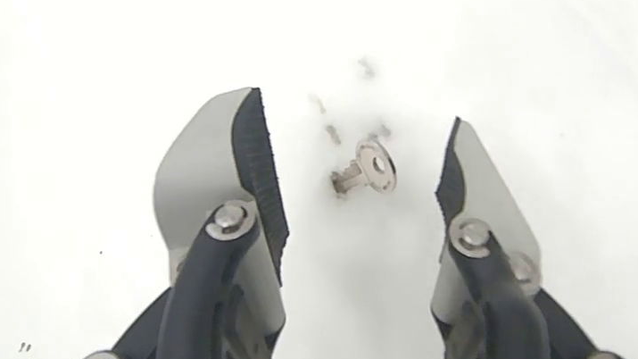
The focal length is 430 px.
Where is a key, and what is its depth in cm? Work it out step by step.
Pixel: (365, 171)
Edge pixels: (359, 141), (364, 187)
Size in the image = √((364 - 359)² + (187 - 141)²) = 46 px
Physical size ≈ 1.7 cm
Depth = focal length × physical size / size in the image = 430 × 1.7 / 46 = 15.9 cm
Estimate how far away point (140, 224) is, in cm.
17.3
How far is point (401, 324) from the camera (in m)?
0.149
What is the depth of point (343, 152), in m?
0.163
